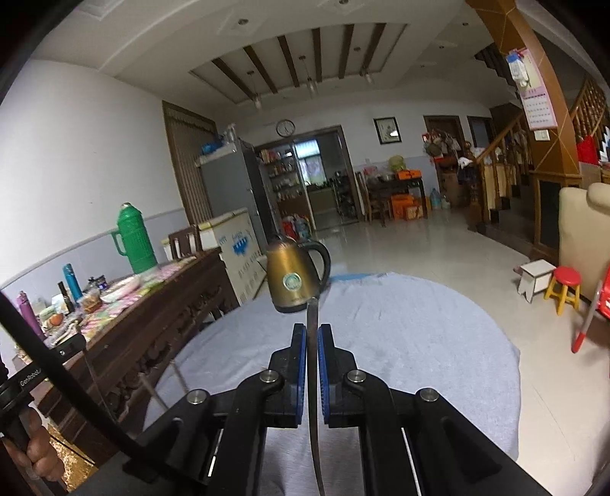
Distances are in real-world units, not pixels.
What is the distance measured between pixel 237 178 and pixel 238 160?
0.799ft

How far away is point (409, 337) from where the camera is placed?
1.572 feet

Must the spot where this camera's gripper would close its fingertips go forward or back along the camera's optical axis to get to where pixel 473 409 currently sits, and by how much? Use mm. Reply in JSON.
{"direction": "forward", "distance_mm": 129}

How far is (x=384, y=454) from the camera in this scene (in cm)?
4.5

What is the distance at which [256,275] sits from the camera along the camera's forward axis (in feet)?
8.383

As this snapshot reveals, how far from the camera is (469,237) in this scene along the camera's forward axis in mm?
2475

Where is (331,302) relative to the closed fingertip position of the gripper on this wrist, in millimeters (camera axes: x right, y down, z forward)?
(69, 67, 596)

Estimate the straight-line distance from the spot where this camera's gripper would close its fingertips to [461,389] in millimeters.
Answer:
362

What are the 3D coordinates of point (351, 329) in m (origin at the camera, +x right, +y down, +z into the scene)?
(0.108, 0.151, 0.569)

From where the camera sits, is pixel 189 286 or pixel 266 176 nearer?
pixel 189 286

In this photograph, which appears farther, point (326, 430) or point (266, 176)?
point (266, 176)

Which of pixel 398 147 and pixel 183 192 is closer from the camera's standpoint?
pixel 183 192

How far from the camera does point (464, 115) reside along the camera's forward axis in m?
3.526

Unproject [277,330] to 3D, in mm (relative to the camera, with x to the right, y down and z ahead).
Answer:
(-89, 174, 647)

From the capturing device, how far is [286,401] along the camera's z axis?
7.2 centimetres

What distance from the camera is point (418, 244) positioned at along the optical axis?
2684 mm

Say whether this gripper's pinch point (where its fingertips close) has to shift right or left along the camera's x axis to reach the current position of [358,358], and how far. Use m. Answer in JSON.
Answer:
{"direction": "right", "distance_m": 0.105}

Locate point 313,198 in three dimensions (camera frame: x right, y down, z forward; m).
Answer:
(0.104, -1.515, 4.909)

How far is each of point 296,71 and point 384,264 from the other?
3077 millimetres

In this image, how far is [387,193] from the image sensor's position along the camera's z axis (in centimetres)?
399.2

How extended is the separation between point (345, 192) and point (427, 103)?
9.213 feet

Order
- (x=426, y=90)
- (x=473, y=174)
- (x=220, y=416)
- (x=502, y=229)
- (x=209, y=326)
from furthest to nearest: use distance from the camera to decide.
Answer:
(x=426, y=90) → (x=473, y=174) → (x=502, y=229) → (x=209, y=326) → (x=220, y=416)

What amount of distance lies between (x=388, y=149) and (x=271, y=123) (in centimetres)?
241.1

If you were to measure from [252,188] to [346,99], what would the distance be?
289.4 centimetres

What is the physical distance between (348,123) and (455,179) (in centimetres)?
239.6

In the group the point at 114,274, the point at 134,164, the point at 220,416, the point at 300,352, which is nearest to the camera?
the point at 220,416

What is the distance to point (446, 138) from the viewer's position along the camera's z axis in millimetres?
3837
